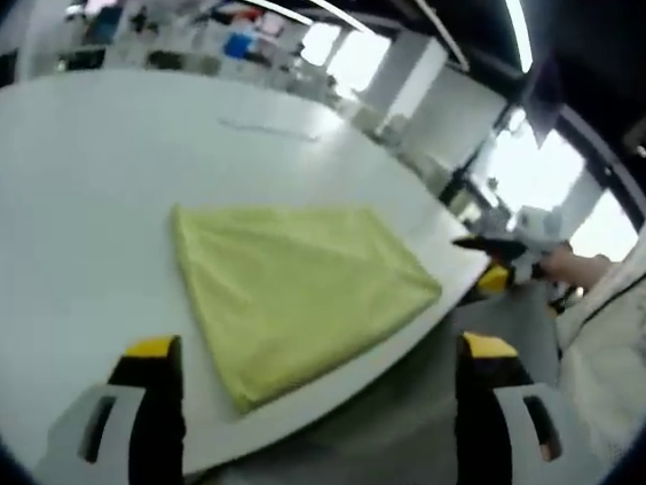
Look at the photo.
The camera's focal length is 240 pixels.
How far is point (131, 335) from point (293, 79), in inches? Around 109 inches.
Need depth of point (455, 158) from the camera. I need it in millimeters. Around 3951 millimeters.
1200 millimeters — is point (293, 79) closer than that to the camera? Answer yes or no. No.
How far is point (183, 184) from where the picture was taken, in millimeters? Around 297 millimeters.
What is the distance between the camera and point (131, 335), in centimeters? Around 14 centimeters.
